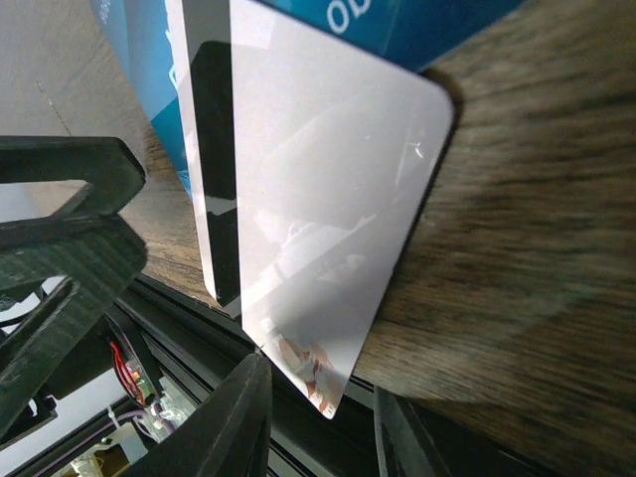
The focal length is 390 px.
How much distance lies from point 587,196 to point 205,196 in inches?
2.92

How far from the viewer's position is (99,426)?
0.606 metres

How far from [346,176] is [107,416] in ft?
2.354

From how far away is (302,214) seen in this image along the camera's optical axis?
6.4 centimetres

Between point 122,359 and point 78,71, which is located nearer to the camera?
point 78,71

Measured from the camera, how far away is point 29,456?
550 millimetres

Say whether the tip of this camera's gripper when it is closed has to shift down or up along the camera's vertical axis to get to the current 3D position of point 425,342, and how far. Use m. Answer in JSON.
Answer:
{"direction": "up", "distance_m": 0.019}

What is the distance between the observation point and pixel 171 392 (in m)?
0.289

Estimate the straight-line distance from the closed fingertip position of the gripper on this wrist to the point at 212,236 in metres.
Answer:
0.044

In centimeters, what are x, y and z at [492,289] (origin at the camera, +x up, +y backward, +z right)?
(-0.6, -4.5, 2.0)

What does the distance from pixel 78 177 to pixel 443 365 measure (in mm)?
105

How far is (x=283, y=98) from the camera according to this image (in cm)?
5.5

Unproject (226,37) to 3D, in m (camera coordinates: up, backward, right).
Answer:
(0.030, -0.057, -0.013)

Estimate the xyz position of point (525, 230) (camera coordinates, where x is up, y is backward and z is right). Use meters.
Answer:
(0.001, -0.039, 0.021)

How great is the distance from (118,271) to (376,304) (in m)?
0.059

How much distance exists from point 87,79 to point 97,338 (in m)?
0.271

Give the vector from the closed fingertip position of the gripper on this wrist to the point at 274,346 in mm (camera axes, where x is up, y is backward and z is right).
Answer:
(7, -5, -12)

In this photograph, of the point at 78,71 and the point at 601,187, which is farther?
the point at 78,71

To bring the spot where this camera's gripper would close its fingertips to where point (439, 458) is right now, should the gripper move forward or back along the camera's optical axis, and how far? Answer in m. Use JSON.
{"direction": "back", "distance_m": 0.041}

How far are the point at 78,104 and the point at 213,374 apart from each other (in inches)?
4.66

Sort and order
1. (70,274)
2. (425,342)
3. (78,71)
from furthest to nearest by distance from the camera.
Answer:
(78,71)
(70,274)
(425,342)

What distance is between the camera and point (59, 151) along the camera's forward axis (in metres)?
0.101

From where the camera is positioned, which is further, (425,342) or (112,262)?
(112,262)

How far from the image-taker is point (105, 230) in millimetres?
79

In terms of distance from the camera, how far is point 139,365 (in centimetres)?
28.5

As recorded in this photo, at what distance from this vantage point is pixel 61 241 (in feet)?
0.248

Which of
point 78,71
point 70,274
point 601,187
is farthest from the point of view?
point 78,71
